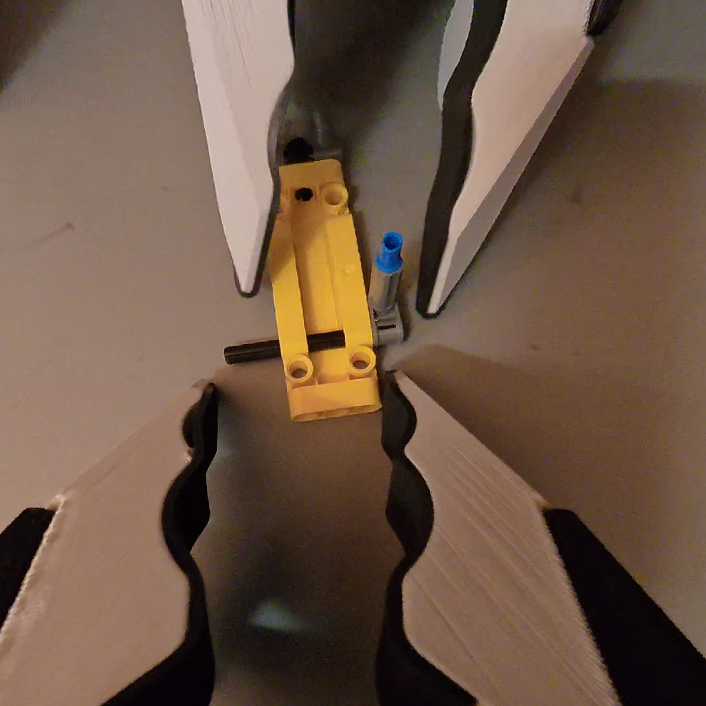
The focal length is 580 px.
How far is point (580, 51) from where the picture was taken? Roughly is fine. Spell it out.
five inches

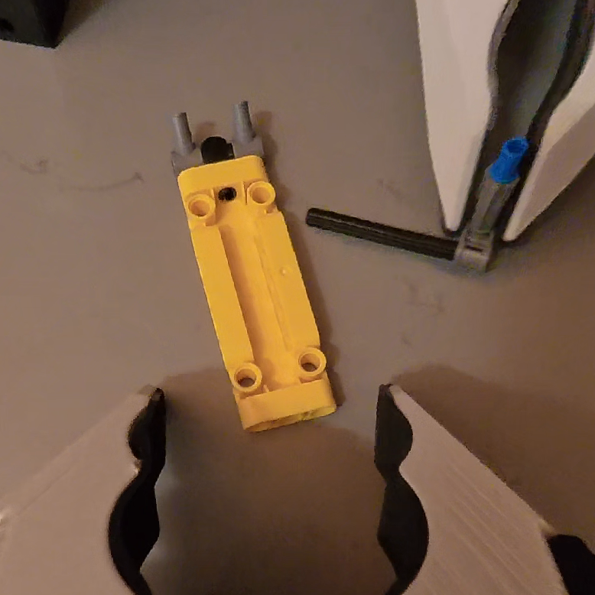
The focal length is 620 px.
How far is point (260, 499) from where the picture was taken? Roughly is fine. Spell it out.
six inches

